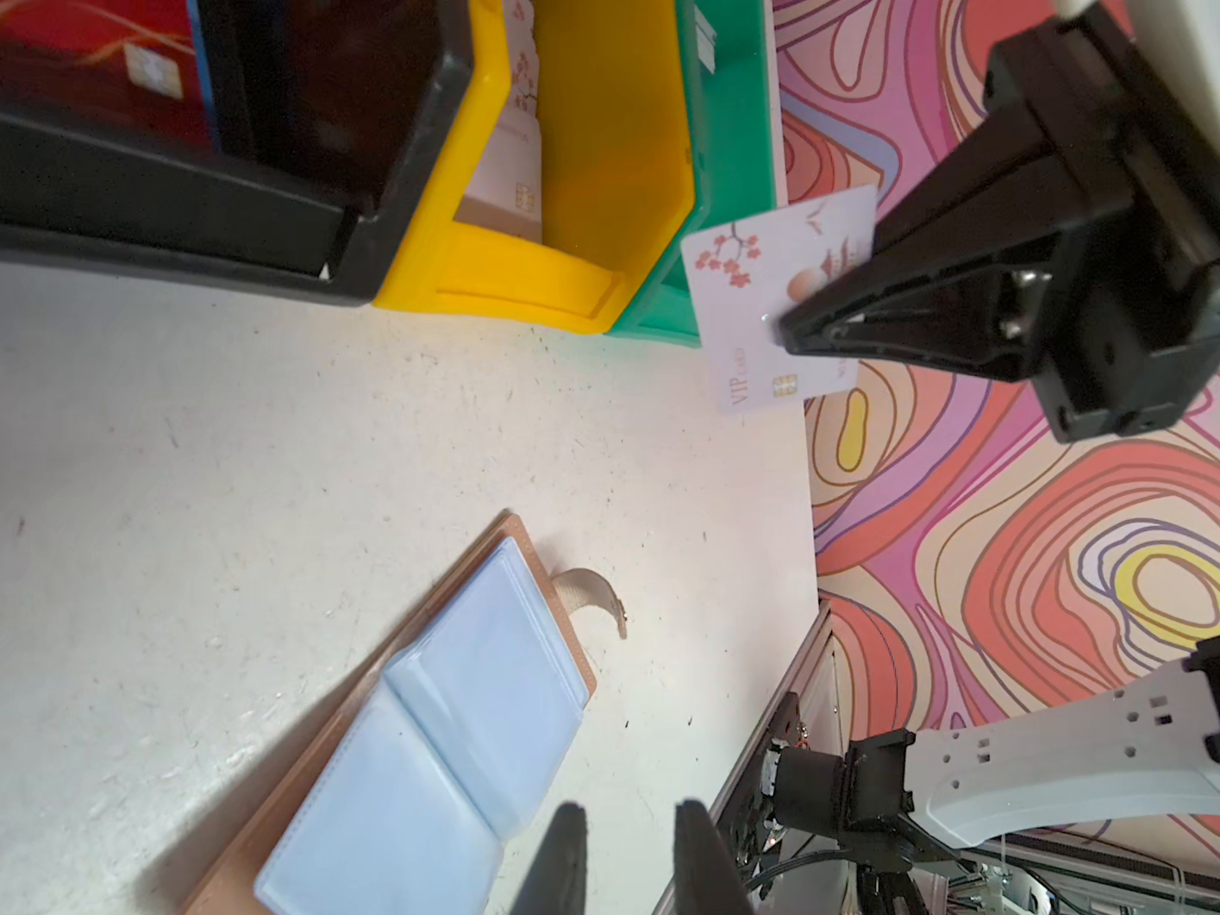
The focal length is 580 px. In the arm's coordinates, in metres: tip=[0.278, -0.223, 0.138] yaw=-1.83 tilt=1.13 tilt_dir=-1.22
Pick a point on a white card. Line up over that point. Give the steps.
White card: pixel (755, 264)
Where the gripper would land: (236, 727)
Gap right in the picture ≈ 0.095 m
Gap up in the picture ≈ 0.133 m
Picture right, in the arm's axes = (cos(yaw), sin(yaw)) = (cos(-1.83), sin(-1.83)) = (-0.256, -0.967)
Picture up, in the arm's axes = (-sin(yaw), cos(yaw)) = (0.967, -0.256)
Move = gap right · picture right + gap up · picture up = 0.095 · (-0.256, -0.967) + 0.133 · (0.967, -0.256) = (0.104, -0.126) m
Target = tip + move = (0.278, -0.223) + (0.104, -0.126) = (0.382, -0.349) m
Distance to move = √(0.104² + (-0.126)²) = 0.163 m
Lined up before moving (within 0.02 m)? 0.163 ≥ 0.02, so no
